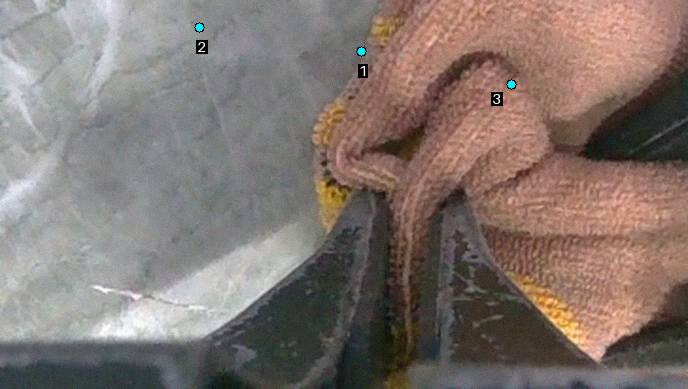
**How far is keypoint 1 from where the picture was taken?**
~14.9 cm

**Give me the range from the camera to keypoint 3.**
~13.3 cm

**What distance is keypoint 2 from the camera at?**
~13.4 cm

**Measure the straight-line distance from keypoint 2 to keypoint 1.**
~3.1 cm

